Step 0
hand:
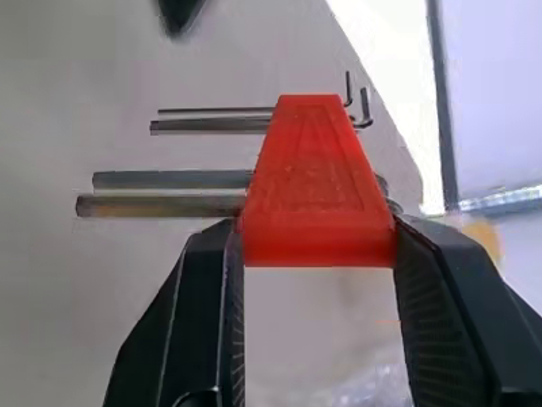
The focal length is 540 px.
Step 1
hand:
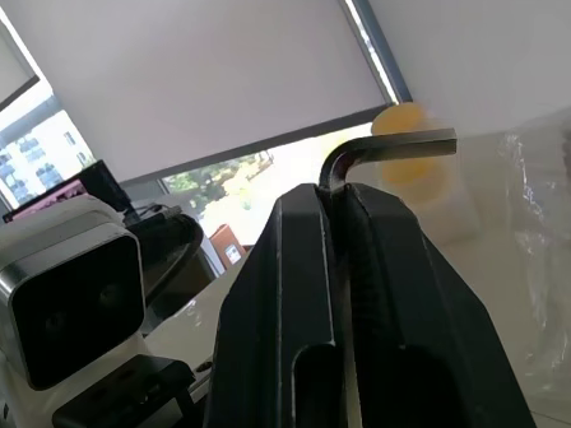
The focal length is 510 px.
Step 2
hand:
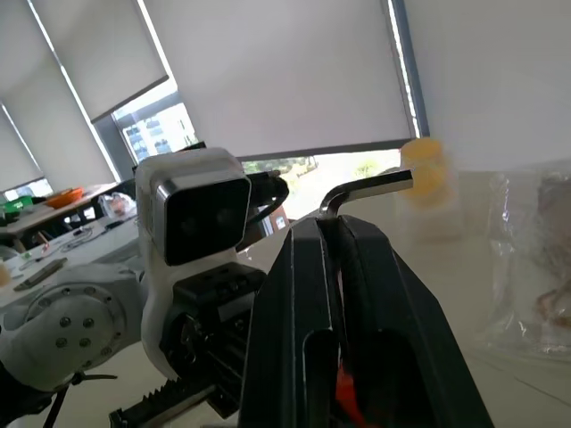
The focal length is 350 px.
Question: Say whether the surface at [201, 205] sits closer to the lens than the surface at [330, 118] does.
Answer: yep

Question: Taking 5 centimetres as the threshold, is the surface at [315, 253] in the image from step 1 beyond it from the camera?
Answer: yep

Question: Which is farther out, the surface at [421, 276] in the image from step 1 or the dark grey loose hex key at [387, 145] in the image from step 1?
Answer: Looks like the dark grey loose hex key at [387, 145] in the image from step 1.

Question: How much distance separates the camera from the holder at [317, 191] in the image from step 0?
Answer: Its depth is about 10.6 centimetres.

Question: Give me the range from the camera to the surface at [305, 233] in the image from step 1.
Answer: I'd say 7.7 centimetres.

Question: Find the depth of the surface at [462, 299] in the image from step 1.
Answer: 6.8 centimetres or so.

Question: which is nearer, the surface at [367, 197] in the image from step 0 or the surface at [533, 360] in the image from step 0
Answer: The surface at [533, 360] in the image from step 0 sits closer.

